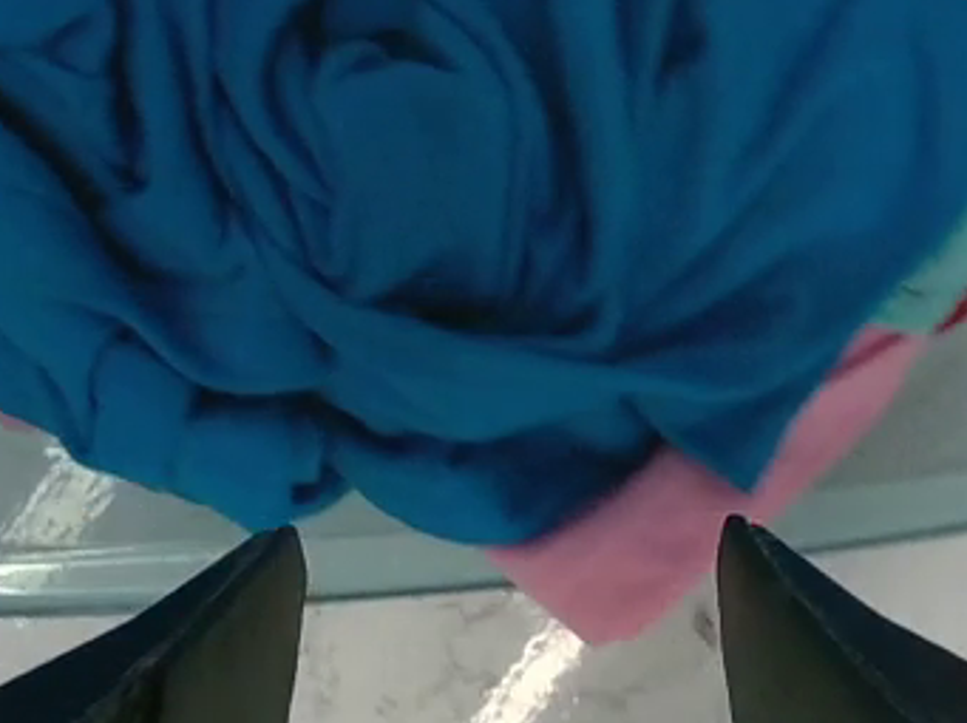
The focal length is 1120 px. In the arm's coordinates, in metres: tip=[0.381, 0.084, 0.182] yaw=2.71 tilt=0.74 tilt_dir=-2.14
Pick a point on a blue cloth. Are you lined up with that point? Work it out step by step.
Blue cloth: pixel (296, 129)
Going straight down, the gripper lands at: (464, 454)
Gap right in the image ≈ -0.029 m
Gap up in the image ≈ 0.060 m
Image right, in the arm's axes = (cos(yaw), sin(yaw)) = (cos(2.71), sin(2.71)) = (-0.908, 0.418)
Image up, in the arm's axes = (-sin(yaw), cos(yaw)) = (-0.418, -0.908)
Move = gap right × image right + gap up × image up = -0.029 × (-0.908, 0.418) + 0.060 × (-0.418, -0.908) = (0.001, -0.067) m
New position = tip + move = (0.381, 0.084) + (0.001, -0.067) = (0.382, 0.017) m
Length of the move = √(0.001² + (-0.067)²) = 0.067 m
Lined up (within 0.02 m)? 0.067 ≥ 0.02, so no
